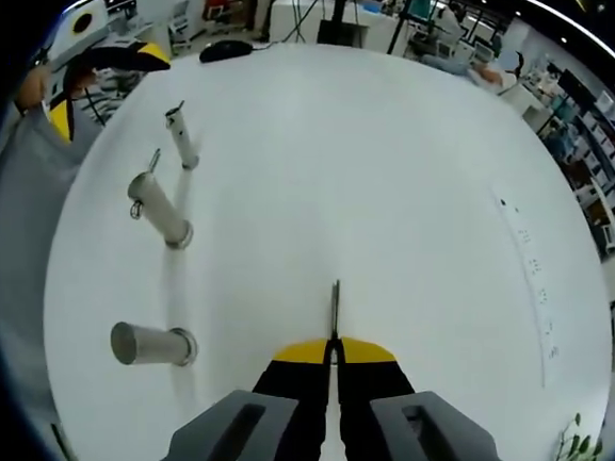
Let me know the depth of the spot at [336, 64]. 338 mm.
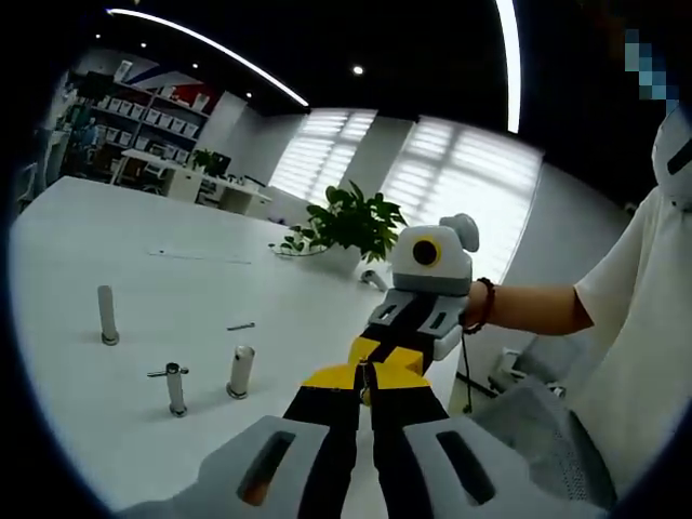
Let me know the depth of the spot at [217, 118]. 3546 mm.
